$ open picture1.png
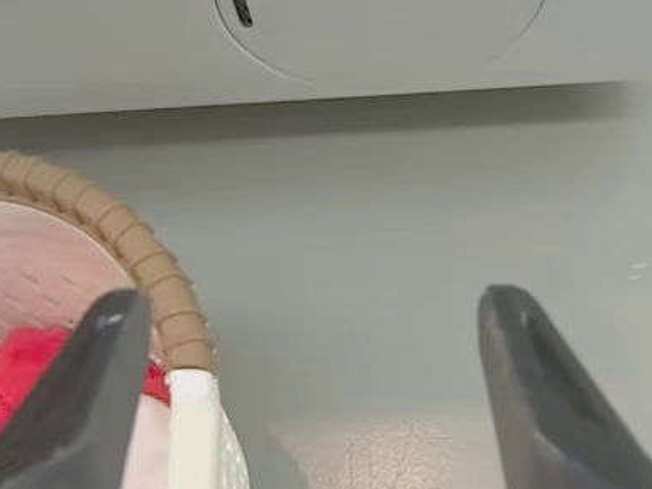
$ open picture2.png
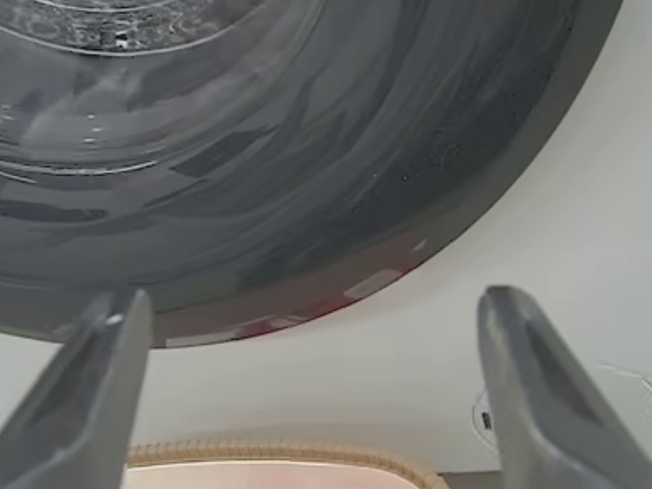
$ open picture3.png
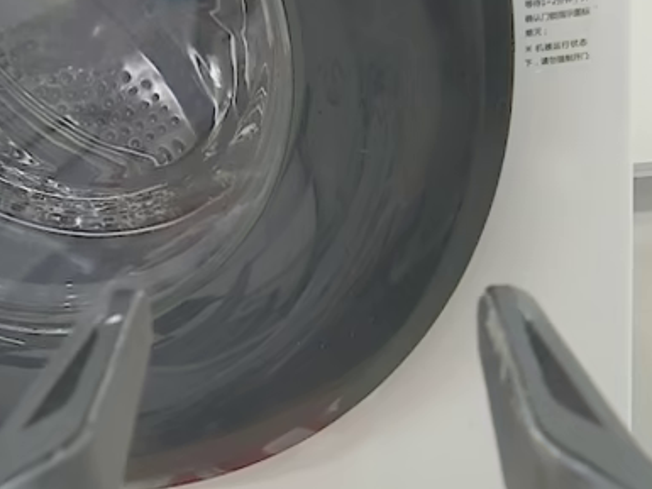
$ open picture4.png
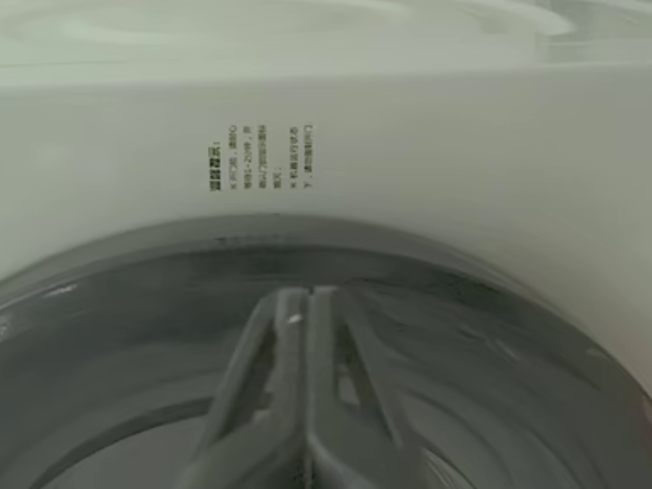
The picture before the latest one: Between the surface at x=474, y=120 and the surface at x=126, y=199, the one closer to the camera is the surface at x=474, y=120.
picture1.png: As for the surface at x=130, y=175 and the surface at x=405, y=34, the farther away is the surface at x=130, y=175.
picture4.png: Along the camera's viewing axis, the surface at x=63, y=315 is 14.7 in out.
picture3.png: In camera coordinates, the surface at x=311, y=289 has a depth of 17.5 in.
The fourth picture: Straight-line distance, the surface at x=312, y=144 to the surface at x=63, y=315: 5.4 in.
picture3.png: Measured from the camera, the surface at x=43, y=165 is 19.2 in away.
